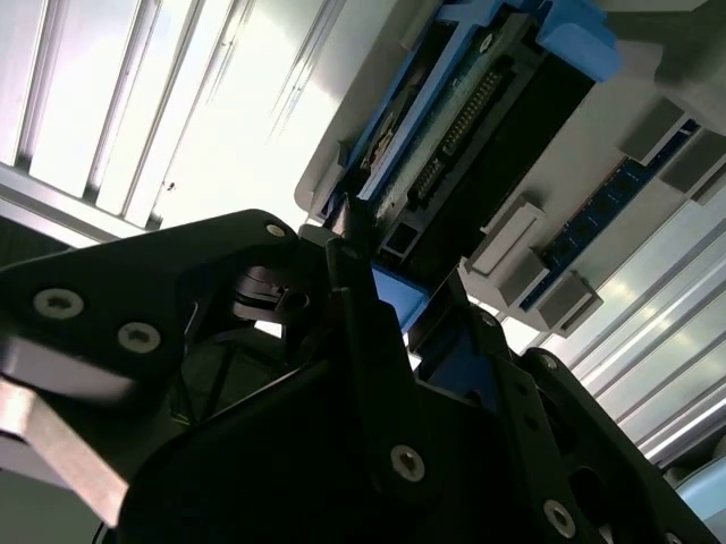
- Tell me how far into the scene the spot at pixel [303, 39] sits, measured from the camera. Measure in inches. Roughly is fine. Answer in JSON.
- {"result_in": 9}
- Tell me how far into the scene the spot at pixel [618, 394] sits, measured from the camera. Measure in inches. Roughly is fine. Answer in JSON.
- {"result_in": 15}
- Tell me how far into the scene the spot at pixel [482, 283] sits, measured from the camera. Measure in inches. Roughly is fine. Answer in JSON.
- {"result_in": 12}
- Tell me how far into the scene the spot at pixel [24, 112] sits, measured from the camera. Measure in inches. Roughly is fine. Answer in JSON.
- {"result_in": 10}
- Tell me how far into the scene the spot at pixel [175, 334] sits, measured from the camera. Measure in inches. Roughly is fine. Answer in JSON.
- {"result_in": 3}
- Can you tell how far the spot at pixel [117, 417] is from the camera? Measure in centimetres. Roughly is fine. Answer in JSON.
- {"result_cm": 6}
